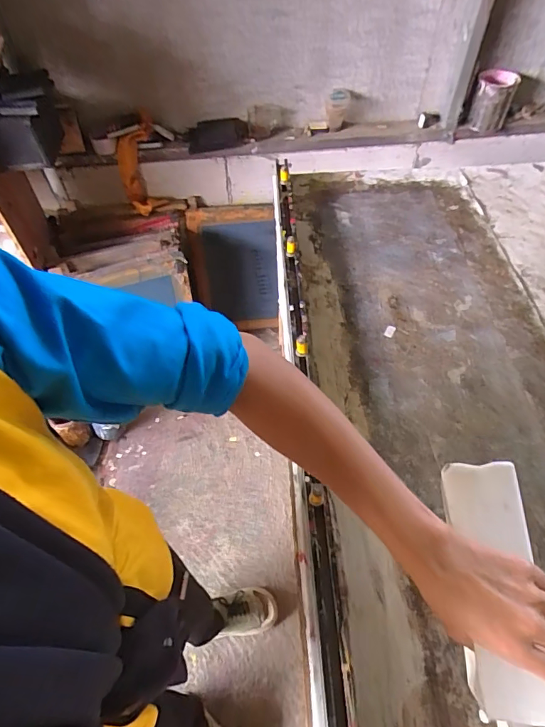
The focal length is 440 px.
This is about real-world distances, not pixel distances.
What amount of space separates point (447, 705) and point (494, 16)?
60.92 inches

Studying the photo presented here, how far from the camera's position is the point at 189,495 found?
1.334 meters

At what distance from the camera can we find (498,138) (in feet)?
4.454

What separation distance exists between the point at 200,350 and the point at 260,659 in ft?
3.567

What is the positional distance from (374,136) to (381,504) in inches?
50.94

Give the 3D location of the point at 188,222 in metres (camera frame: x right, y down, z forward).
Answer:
(-0.273, -0.457, 1.413)

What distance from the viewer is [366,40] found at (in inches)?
45.65

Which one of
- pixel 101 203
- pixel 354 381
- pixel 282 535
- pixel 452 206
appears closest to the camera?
pixel 354 381

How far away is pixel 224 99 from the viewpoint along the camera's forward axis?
50.03 inches

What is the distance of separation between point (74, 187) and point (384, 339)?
1.166 metres

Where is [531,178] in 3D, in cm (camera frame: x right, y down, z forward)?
(54.2, -38.6, 91.3)

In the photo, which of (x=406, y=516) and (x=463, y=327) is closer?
(x=406, y=516)

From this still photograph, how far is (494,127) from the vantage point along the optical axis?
132.3cm

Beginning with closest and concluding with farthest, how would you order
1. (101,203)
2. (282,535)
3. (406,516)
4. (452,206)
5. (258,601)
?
(406,516)
(452,206)
(258,601)
(282,535)
(101,203)

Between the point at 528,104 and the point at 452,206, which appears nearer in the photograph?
the point at 452,206

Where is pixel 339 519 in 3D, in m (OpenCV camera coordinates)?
(0.079, 0.184, 0.514)

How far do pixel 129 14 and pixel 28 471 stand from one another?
4.348 ft

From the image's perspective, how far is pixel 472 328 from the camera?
2.218 feet

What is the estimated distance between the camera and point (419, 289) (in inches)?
28.79

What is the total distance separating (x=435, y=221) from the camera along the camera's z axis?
0.825m

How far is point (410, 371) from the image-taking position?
63.2 centimetres

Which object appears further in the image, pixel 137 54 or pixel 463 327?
pixel 137 54

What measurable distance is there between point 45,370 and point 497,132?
1.551 metres
